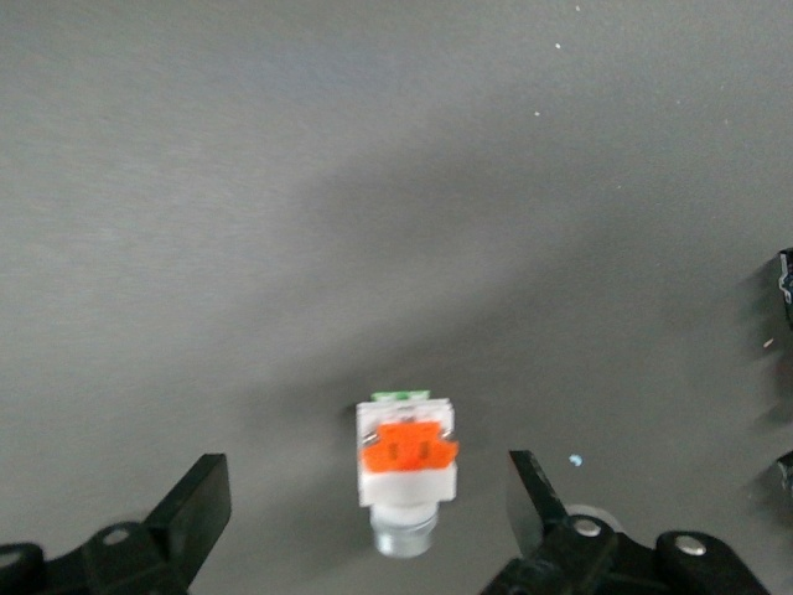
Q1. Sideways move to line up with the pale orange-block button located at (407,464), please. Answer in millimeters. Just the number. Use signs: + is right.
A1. +13

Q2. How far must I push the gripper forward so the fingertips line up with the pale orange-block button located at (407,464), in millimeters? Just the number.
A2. 17

